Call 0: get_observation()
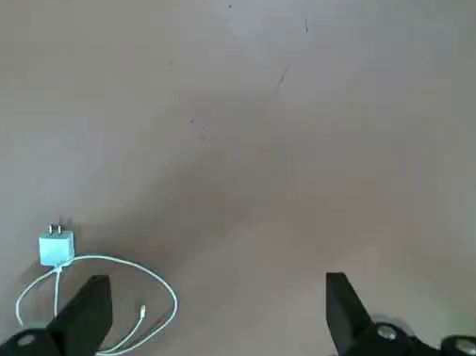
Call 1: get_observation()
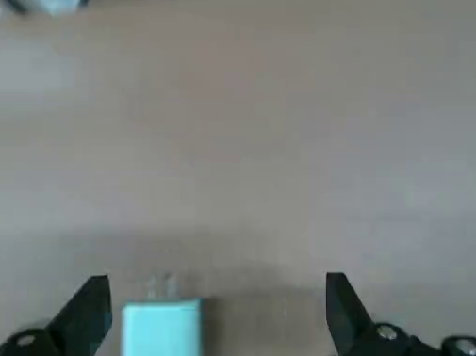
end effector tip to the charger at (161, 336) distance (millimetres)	78
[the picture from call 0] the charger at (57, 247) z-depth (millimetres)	508
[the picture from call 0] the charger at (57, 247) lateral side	left
